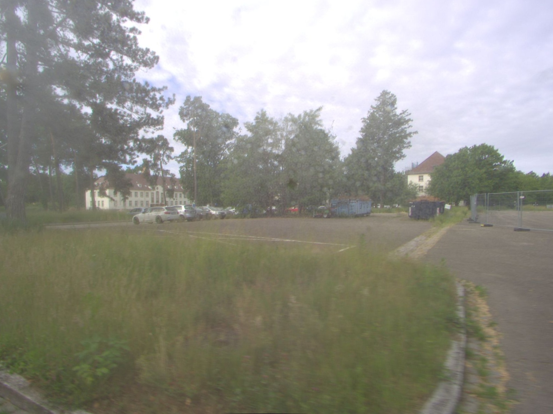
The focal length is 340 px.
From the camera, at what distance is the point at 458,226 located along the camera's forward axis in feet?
73.4

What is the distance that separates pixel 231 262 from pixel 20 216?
1581 centimetres

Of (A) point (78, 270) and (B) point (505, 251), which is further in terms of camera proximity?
(B) point (505, 251)

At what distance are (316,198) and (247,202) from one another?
796 centimetres

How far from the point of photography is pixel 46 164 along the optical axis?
7115 centimetres

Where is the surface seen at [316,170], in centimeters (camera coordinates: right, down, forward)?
(349, -308, 3008)

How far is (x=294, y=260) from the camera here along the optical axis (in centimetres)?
563

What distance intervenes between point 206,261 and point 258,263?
2.90 feet

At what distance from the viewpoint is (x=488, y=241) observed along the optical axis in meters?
13.5

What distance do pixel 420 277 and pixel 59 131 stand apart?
2260cm

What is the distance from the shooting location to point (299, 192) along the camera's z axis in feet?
107

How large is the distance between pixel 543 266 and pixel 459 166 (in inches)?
2715

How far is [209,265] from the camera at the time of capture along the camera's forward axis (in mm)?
5967

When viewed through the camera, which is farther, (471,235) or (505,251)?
(471,235)

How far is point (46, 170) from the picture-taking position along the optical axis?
77865 mm

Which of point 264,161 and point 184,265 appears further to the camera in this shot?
point 264,161

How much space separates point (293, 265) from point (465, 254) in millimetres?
7445

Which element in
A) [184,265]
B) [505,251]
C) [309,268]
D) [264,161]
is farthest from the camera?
[264,161]

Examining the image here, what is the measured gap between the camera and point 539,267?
823cm

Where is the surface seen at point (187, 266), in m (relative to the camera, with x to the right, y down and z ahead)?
(-1.33, 0.85, 5.02)

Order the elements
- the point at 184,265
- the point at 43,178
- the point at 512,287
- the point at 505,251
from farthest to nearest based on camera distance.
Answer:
1. the point at 43,178
2. the point at 505,251
3. the point at 512,287
4. the point at 184,265

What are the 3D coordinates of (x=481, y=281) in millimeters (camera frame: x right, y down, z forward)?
(4080, 1422, 6907)

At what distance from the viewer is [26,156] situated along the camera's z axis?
16.3 m
